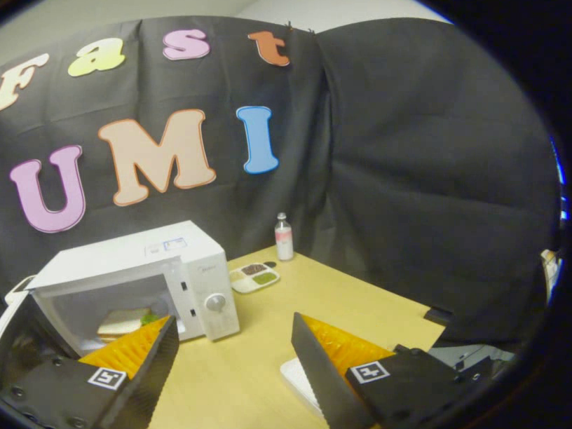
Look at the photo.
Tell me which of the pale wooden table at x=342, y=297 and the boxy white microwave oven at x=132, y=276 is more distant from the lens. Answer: The more distant is the pale wooden table.
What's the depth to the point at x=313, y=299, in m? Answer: The depth is 0.589 meters.
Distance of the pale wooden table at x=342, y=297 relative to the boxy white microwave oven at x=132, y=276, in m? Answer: approx 0.535 meters
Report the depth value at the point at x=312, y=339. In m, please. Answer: It's 0.103 meters away.
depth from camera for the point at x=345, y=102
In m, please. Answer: 0.925 meters, roughly.
